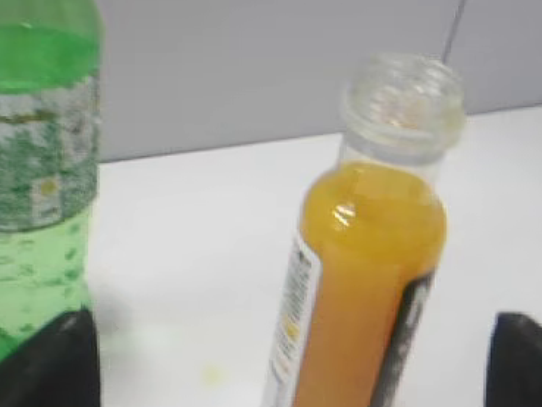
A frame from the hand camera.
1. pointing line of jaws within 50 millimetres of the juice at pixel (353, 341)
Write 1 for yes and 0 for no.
0
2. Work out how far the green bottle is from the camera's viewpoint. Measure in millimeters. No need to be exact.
Depth: 256 millimetres.
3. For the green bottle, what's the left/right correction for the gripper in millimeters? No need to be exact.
It comes to 97 millimetres to the left.
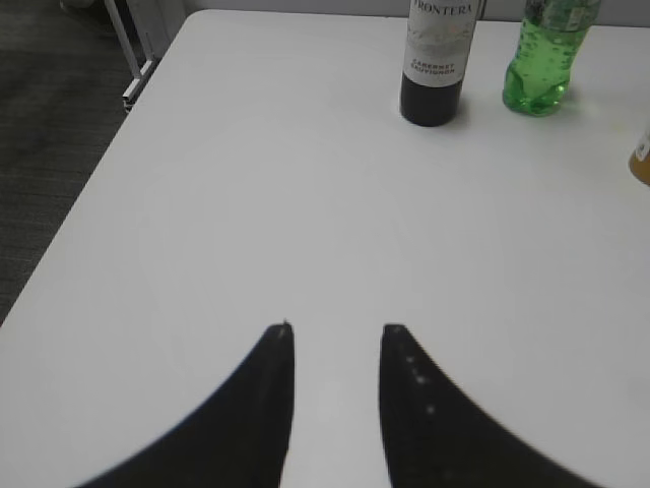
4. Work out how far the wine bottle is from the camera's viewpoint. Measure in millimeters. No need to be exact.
Depth: 452 millimetres.
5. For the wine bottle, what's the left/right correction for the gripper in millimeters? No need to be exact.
It comes to 95 millimetres to the right.
